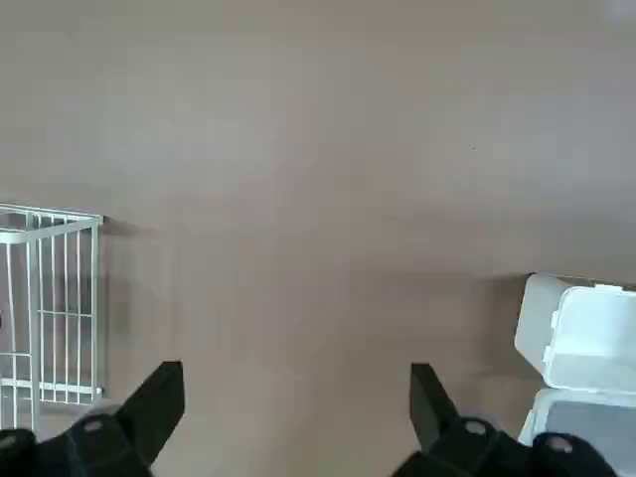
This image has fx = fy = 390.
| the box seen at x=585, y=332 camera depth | 62.3 cm |
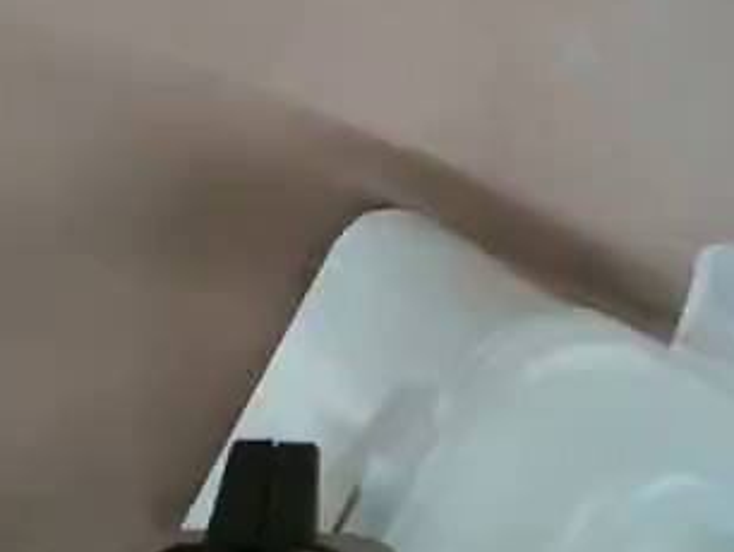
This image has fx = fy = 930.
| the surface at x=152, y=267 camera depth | 24.4 cm |
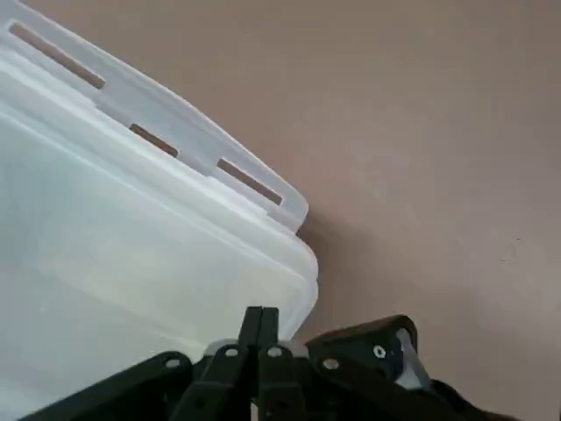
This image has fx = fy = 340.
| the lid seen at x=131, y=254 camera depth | 25.6 cm |
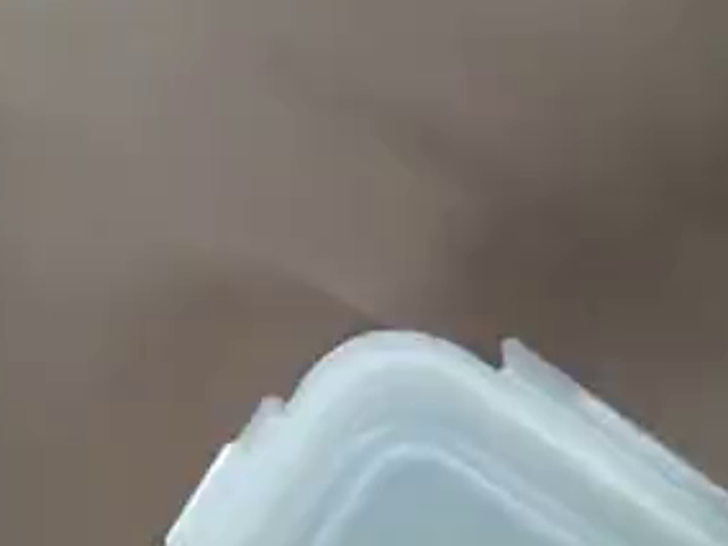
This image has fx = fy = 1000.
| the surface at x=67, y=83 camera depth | 28.2 cm |
